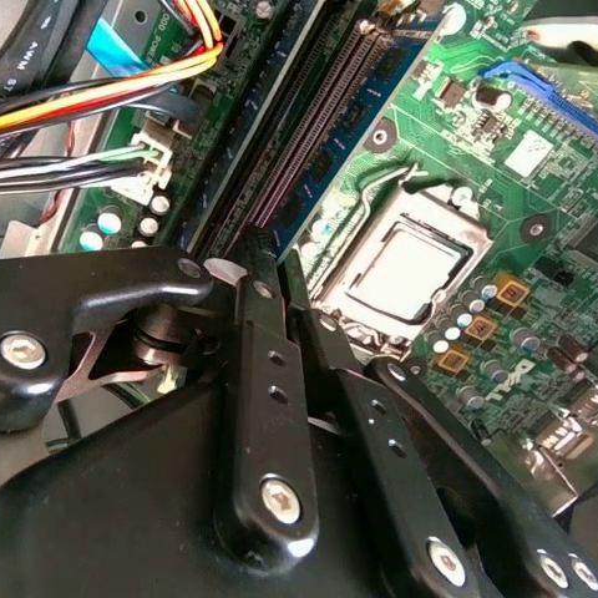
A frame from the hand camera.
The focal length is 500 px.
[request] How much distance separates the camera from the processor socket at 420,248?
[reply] 180 millimeters
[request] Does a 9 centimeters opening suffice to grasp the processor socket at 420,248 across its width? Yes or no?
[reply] yes
